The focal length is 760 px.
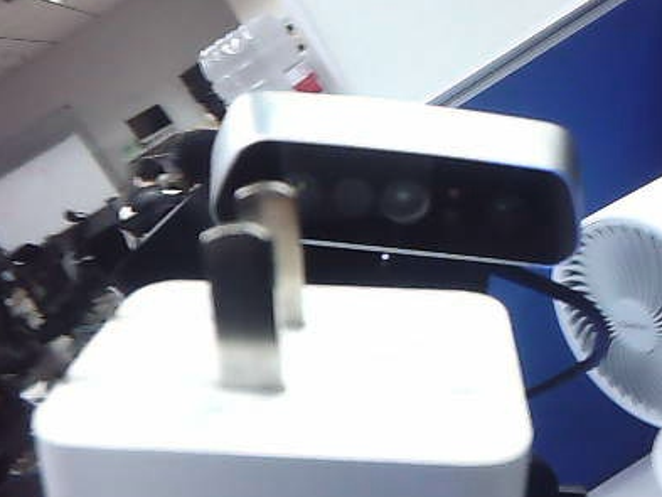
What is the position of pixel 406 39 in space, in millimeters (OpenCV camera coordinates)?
(162, -447, 1633)

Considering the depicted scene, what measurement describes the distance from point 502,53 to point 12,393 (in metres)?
3.238

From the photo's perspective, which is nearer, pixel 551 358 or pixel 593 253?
pixel 593 253

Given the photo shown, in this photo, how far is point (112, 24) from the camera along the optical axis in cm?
572.5

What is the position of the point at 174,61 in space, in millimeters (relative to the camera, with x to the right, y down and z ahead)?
(-1158, -1388, 5786)

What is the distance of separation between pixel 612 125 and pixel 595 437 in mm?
303

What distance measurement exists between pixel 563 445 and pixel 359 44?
1.103m

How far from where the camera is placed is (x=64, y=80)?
577.3 centimetres

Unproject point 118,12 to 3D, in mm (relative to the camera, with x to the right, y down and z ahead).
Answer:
(-1539, -1717, 5713)

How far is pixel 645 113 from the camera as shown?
0.696 m

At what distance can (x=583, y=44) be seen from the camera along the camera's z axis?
0.672 metres

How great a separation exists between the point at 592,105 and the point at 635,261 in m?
0.184

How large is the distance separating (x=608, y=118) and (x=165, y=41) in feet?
17.924

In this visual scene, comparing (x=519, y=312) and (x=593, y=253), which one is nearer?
(x=593, y=253)

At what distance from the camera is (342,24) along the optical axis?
162.2 centimetres

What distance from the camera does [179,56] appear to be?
5.779 m

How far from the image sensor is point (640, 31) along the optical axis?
677 mm

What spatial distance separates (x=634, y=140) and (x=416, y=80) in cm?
99.7

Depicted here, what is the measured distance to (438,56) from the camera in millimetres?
1645

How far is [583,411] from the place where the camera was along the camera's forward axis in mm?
734
